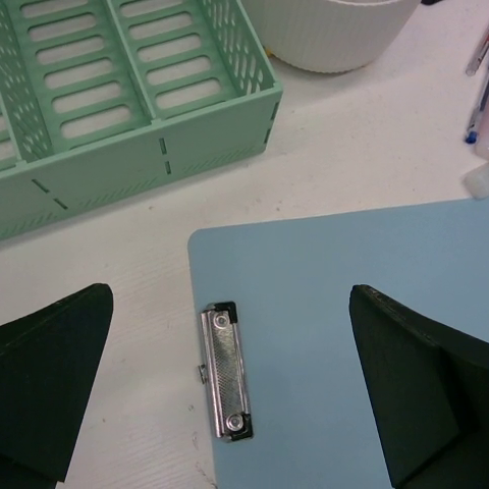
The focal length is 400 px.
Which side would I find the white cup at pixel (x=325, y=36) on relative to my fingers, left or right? Hmm, right.
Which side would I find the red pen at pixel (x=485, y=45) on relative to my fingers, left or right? Hmm, right.
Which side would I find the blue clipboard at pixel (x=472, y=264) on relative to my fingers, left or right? Hmm, right.
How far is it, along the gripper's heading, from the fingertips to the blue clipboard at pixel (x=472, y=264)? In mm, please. About 116 mm, forward only.
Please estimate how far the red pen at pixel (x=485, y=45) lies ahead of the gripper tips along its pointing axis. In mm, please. That'd be 301 mm.
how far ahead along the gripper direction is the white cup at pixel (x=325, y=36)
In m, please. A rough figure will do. About 0.22 m, forward only.
